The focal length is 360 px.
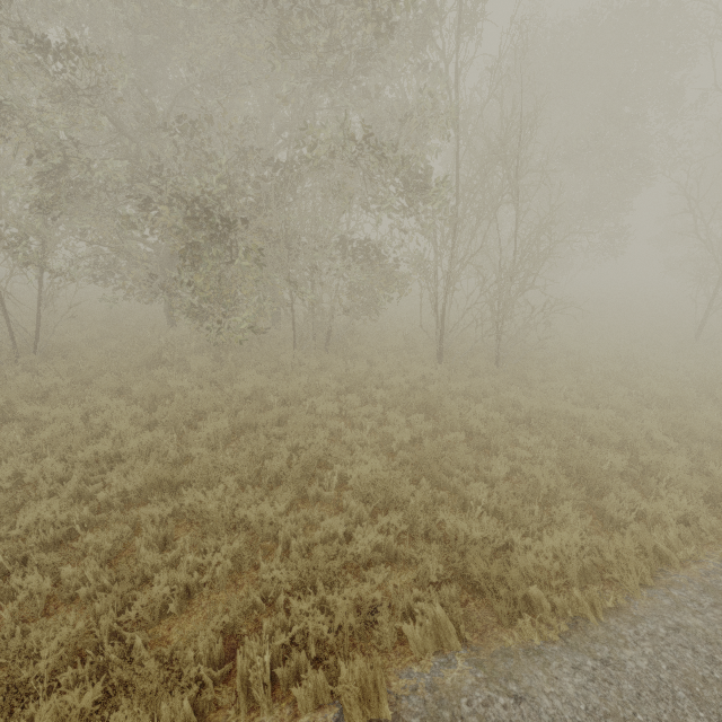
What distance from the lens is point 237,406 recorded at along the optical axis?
8.43 meters

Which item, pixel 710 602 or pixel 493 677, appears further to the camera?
pixel 710 602

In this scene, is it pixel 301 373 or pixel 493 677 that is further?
pixel 301 373

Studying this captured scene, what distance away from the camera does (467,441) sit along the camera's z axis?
25.1 feet

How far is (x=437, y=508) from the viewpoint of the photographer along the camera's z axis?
5695 millimetres

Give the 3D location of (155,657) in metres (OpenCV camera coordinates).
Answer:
(-2.02, 2.91, 3.55)

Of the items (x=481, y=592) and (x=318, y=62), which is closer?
(x=481, y=592)

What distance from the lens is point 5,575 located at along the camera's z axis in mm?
4480

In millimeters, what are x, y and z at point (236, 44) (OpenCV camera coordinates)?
(-2722, -6910, 7883)

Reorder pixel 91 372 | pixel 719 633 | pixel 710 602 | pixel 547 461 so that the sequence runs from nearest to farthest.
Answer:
pixel 719 633
pixel 710 602
pixel 547 461
pixel 91 372

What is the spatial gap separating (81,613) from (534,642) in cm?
490

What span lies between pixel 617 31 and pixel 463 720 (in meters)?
28.1

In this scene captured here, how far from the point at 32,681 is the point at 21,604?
153cm

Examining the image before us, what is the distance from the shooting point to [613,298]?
27.1 metres

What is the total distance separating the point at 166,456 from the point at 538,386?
9416 mm

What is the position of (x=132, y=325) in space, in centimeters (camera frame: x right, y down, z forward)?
(-925, -144, 1462)

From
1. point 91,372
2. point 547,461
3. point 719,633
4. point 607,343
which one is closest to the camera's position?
point 719,633

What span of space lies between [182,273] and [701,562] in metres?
10.1

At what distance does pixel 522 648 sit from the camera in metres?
3.54

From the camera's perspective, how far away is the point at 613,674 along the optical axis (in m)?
3.27

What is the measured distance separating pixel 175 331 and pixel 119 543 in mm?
9707

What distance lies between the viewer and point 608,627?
3.74 meters

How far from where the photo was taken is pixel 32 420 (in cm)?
744
